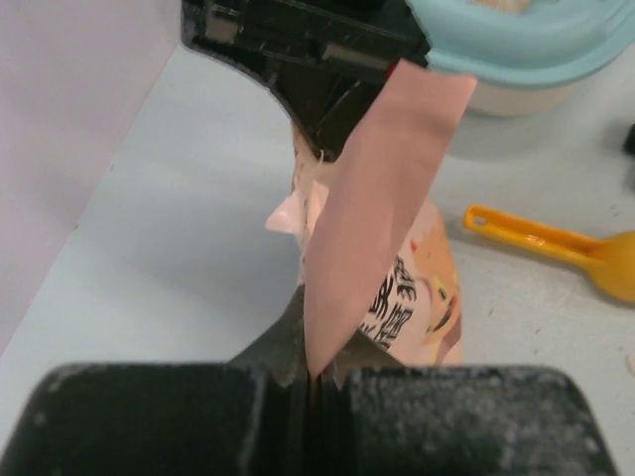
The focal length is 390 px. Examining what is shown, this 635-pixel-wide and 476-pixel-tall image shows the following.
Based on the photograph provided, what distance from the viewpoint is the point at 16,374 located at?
466 mm

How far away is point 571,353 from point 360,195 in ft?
1.07

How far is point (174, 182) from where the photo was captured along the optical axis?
0.49m

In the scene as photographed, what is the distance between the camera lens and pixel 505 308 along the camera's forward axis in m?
0.35

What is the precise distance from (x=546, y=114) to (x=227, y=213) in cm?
35.8

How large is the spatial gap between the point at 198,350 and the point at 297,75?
332 mm

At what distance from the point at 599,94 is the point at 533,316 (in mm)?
234

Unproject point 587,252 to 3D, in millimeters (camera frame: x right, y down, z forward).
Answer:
(227, 10, 333)

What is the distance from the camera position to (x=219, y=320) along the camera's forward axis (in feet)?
1.37

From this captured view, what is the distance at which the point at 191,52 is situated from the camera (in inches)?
21.51

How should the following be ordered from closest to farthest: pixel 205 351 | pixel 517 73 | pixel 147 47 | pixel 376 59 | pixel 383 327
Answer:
1. pixel 376 59
2. pixel 383 327
3. pixel 517 73
4. pixel 205 351
5. pixel 147 47

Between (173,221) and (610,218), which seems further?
(173,221)

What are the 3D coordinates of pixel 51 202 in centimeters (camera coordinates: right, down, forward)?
(-34.1, -4.7, 46.9)

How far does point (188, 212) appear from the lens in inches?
18.50

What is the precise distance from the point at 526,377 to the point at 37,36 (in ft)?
1.76

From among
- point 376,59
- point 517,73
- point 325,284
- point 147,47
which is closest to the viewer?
point 325,284

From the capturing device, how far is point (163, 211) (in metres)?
0.48

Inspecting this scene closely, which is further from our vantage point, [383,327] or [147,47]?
[147,47]

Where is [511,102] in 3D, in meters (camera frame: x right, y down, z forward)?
(0.171, -0.127, 0.355)

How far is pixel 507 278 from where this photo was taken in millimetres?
356

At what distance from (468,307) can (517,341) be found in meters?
0.05

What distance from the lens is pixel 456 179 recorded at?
394 mm
